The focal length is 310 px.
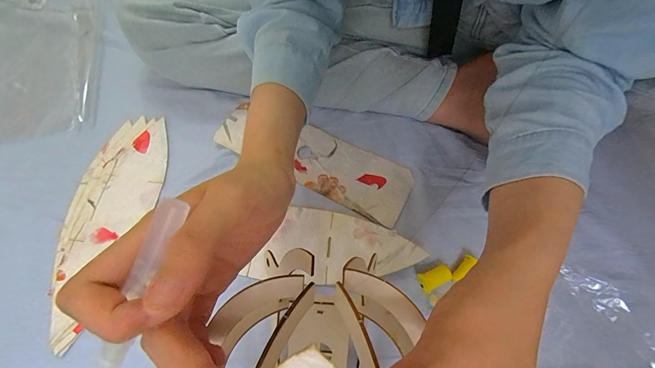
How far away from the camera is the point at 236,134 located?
412 mm

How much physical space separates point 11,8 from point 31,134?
25.5 centimetres

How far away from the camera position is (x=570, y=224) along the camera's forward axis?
0.630ft

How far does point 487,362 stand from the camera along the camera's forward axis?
5.84 inches

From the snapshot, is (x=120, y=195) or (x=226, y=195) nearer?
(x=226, y=195)

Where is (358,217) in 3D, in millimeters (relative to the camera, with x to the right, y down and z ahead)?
(36, 38, 357)

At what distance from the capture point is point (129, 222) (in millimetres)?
374

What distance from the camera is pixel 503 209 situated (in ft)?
0.720

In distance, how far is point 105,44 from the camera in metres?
0.486

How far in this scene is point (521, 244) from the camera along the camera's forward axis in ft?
0.597

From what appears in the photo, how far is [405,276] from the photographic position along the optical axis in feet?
1.111

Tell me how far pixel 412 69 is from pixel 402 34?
2.41 inches

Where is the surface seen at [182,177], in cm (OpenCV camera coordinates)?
(-18.3, -0.9, 39.3)

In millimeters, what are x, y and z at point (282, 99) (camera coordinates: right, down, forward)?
(-37, -69, 253)

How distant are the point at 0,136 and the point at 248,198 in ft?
1.621

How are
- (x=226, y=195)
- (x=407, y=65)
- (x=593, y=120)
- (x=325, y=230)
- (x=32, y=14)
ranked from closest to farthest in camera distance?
(x=226, y=195)
(x=593, y=120)
(x=325, y=230)
(x=407, y=65)
(x=32, y=14)

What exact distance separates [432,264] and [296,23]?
283mm

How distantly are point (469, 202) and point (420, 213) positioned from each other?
61 millimetres

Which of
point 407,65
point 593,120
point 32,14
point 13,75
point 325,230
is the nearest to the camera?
point 593,120

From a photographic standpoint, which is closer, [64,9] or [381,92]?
[381,92]

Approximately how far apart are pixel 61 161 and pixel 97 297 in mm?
405

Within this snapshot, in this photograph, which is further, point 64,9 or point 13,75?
point 64,9

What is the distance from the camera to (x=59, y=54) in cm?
48.1
